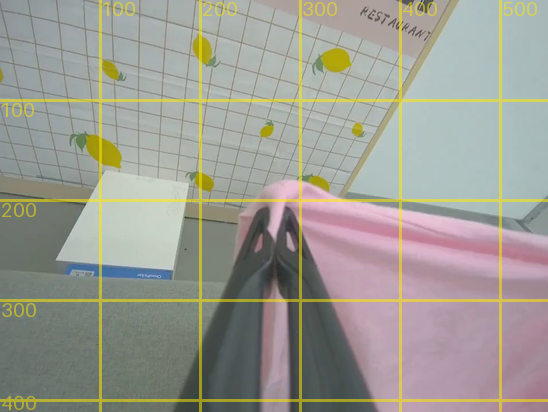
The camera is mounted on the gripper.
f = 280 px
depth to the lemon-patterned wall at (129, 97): 0.586 metres
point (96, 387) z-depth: 0.231 metres
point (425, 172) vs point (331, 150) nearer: point (331, 150)
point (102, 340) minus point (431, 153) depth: -0.799 metres
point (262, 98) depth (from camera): 0.630 metres
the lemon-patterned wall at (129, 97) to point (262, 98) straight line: 0.290 metres
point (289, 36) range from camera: 0.549 metres
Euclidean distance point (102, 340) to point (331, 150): 0.649 metres
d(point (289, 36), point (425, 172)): 0.837 metres
